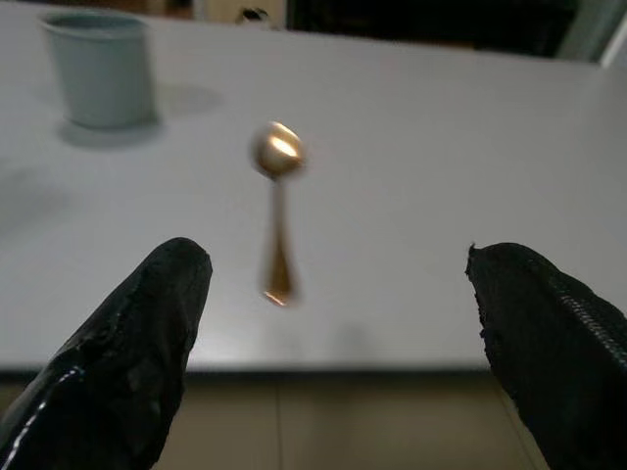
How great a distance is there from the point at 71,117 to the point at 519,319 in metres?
0.401

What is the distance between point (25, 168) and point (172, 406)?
0.311 meters

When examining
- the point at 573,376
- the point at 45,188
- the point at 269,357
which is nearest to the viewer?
the point at 573,376

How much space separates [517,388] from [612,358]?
0.023 metres

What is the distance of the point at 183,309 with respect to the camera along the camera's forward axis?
0.264 ft

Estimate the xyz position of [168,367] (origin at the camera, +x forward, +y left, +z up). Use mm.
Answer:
(72, 26, -25)

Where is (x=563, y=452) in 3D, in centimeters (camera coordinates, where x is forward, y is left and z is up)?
(6.9, -4.3, -3.8)

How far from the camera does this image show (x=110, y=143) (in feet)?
1.125

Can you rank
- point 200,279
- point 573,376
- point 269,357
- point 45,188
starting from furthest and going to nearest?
point 45,188
point 269,357
point 200,279
point 573,376

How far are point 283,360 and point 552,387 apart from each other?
0.500 ft

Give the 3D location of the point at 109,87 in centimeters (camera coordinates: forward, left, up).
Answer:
(34.8, 18.0, 12.6)

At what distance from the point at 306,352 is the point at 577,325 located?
0.160 metres

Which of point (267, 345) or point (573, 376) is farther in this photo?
point (267, 345)

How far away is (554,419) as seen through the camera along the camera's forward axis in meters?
0.070

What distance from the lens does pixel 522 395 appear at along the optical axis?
7.9 cm

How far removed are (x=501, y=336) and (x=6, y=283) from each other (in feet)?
0.821

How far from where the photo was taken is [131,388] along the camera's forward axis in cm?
6.3

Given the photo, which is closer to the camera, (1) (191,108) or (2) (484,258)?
(2) (484,258)

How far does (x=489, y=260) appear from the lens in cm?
9.1

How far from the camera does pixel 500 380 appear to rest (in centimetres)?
9.0

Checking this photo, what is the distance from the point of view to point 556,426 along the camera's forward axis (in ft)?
0.228

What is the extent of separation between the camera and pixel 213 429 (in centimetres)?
18.1

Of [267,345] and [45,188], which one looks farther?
[45,188]
